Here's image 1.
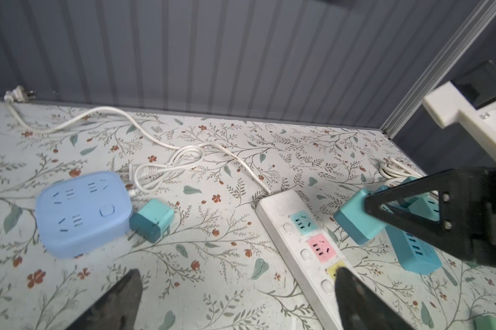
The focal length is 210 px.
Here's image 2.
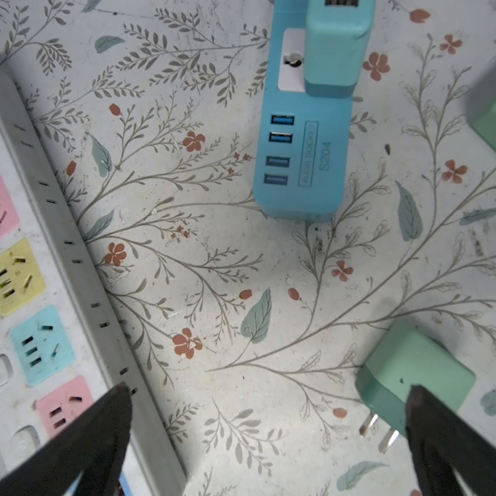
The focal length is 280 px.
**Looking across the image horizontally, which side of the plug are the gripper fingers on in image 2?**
left

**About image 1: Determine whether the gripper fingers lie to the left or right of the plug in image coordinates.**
left

